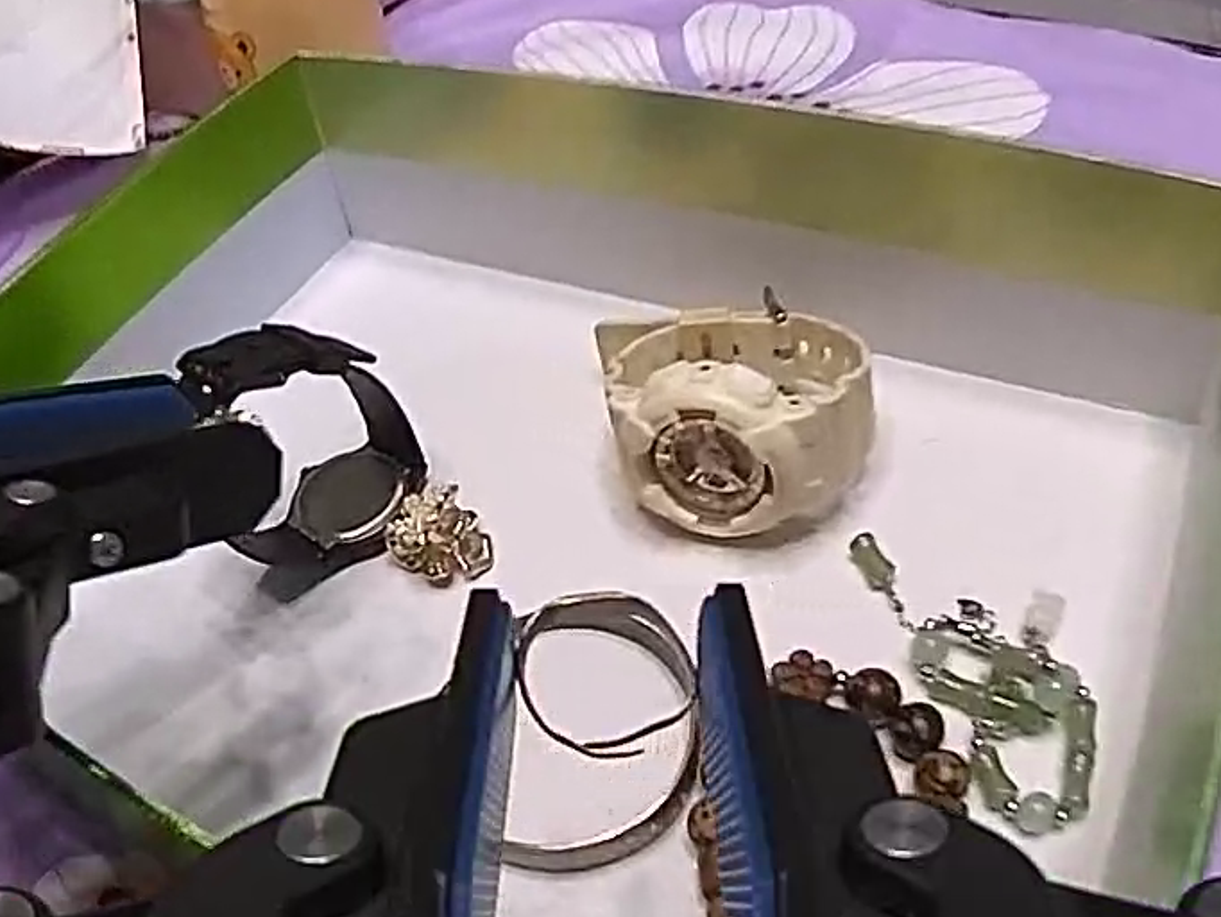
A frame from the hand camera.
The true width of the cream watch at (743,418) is 2.3 in.
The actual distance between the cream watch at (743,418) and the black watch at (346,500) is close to 4.2 in.
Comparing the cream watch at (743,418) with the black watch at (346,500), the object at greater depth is the black watch.
